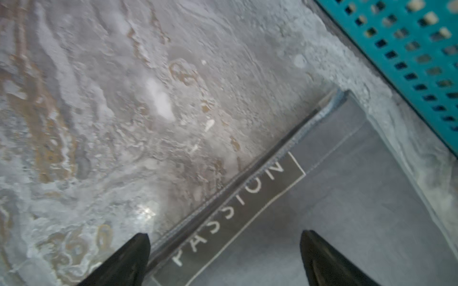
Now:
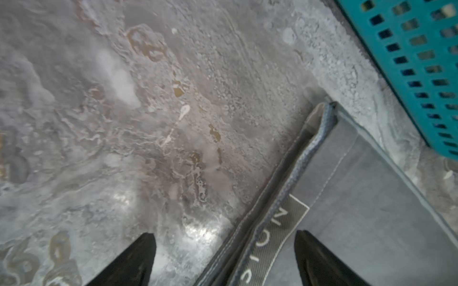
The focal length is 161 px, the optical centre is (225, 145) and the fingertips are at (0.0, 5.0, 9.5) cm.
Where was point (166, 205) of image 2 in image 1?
[191, 205]
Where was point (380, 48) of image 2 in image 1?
[389, 67]
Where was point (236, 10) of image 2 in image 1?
[254, 44]
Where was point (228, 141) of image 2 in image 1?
[246, 150]
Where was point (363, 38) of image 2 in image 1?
[371, 58]
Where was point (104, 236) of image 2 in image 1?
[138, 229]
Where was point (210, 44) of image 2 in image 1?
[232, 71]
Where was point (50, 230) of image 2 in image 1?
[99, 219]
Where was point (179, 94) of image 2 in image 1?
[206, 111]
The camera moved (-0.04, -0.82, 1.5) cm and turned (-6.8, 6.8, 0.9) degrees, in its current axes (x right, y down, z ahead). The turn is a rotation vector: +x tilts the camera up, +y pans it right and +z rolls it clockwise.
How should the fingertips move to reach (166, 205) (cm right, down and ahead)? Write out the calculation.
Match in image 1: (191, 205)
Lens distortion: small
Without the rotation = (191, 205) rotated by (6.8, -6.8, -0.9) degrees = (173, 186)
Shift in y = 186 - 205 = -19 px
Pixels from centre = 186 - 145 = 41 px
Depth = (focal length · move down - pixels from centre · move ahead) / shift = (161 · (-0.82) - 41 · 1.5) / (-19) = (-132.02 - 61.5) / (-19) = -193.52 / (-19) = 10.2 cm
Right of the camera ≈ -3.7 cm
Down from the camera ≈ 3.6 cm
Offset = (right, down, depth) - fingertips = (-3.7, 3.6, 10.2) - (0.0, 5.0, 9.5) = (-3.7, -1.4, 0.7) cm
Between the fingers? maybe
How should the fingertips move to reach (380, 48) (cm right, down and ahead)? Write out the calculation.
Match in image 1: (389, 67)
Lens distortion: small
Without the rotation = (389, 67) rotated by (6.8, -6.8, -0.9) degrees = (361, 50)
Shift in x = 361 - 380 = -19 px
Pixels from centre = 361 - 225 = 136 px
Depth = (focal length · move right - pixels from centre · move ahead) / shift = (161 · (-0.04) - 136 · 1.5) / (-19) = (-6.44 - 204) / (-19) = -210.44 / (-19) = 11.1 cm
Right of the camera ≈ 10.8 cm
Down from the camera ≈ -6.3 cm
Offset = (right, down, depth) - fingertips = (10.8, -6.3, 11.1) - (0.0, 5.0, 9.5) = (10.8, -11.3, 1.6) cm
Between the fingers? no
